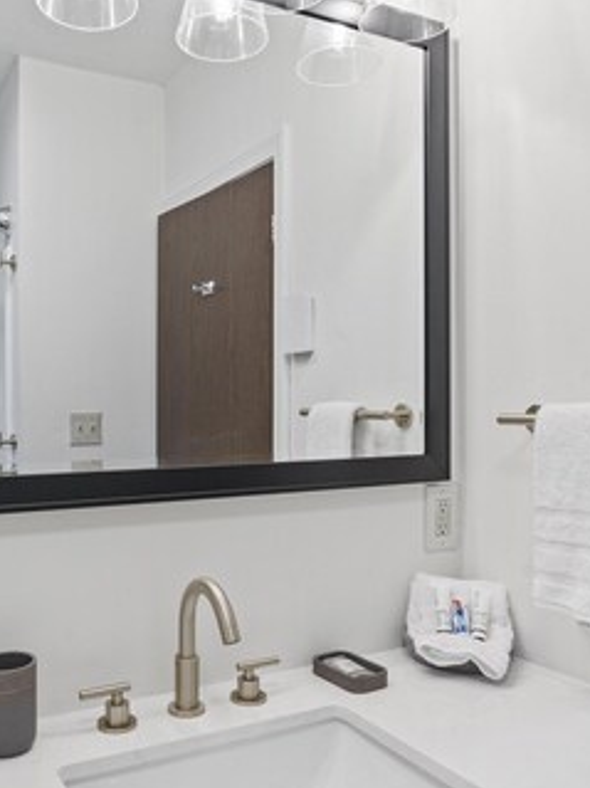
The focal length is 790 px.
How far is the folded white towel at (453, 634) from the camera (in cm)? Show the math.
Edge pixels: (404, 629), (514, 628)
True size ≈ 19.5 cm
Apparent size = √((514 - 404)² + (629 - 628)²) = 110 px
Depth = focal length × true size / apparent size = 790 × 19.5 / 110 = 140.0 cm
